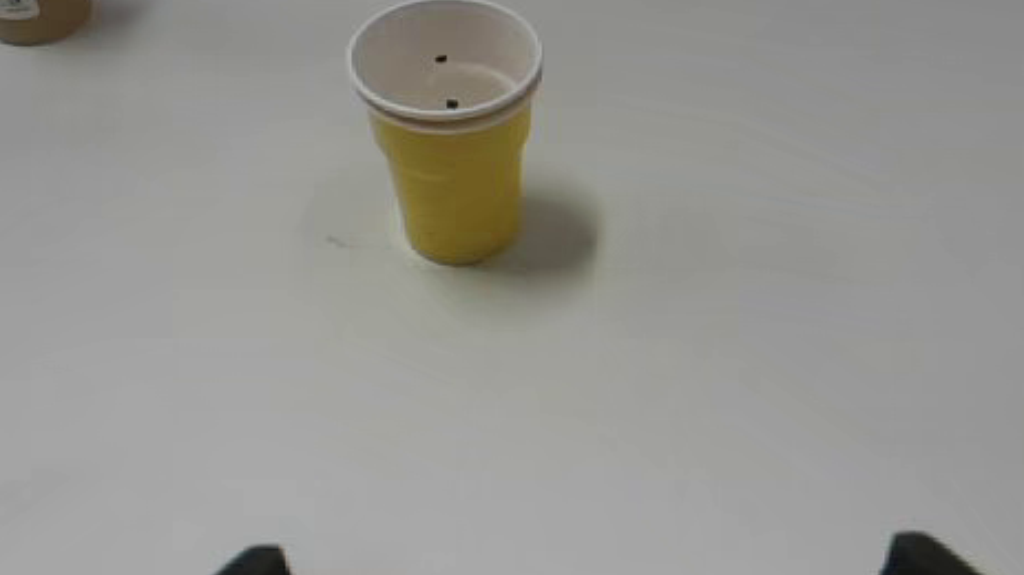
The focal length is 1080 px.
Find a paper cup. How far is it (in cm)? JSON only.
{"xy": [447, 129], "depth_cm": 38.1}
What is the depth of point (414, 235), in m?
0.44
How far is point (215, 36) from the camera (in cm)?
53.7
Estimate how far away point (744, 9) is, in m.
0.56
